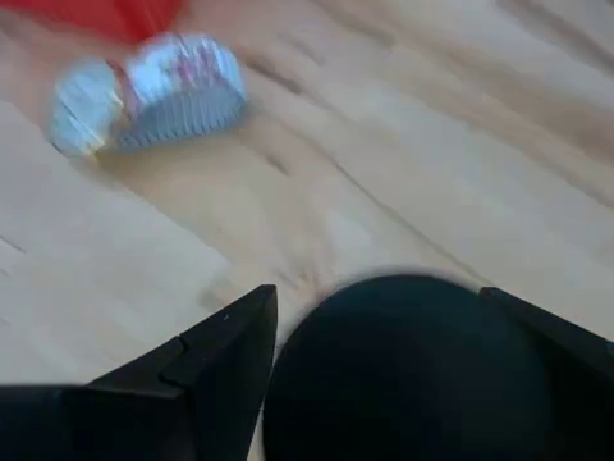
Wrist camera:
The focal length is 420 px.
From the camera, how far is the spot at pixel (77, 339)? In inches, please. 6.5 in.
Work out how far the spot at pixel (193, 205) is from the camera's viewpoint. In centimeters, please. 17.9 cm.
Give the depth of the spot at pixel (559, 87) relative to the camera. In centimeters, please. 19.0 cm.
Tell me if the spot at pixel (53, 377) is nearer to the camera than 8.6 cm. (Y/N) N.
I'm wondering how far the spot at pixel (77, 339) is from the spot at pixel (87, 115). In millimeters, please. 86 mm.
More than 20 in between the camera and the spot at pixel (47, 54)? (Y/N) N.
